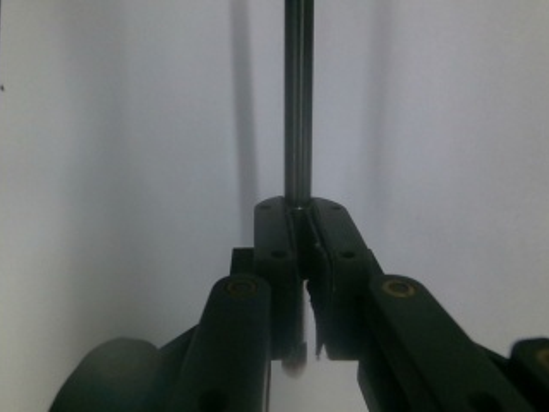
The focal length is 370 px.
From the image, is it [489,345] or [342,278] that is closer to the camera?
[342,278]

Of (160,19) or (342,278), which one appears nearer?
(342,278)

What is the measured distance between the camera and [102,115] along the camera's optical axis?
0.154 m

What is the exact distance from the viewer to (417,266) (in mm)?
158

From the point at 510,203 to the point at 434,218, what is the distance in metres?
0.033

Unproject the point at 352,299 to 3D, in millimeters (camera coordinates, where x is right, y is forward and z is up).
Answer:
(15, 72, -18)

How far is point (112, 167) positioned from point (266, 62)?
0.078m

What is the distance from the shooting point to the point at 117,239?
15.4 cm

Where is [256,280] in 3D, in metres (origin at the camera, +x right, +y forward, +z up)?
(-0.003, 0.069, -0.014)

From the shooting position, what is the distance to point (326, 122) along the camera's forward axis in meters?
0.156

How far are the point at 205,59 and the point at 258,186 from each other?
0.058 m

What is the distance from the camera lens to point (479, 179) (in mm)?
158

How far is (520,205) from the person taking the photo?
6.24 inches

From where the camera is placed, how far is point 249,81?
0.155 m

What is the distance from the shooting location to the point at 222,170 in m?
0.155

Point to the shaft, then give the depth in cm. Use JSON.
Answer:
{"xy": [295, 95], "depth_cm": 8.7}
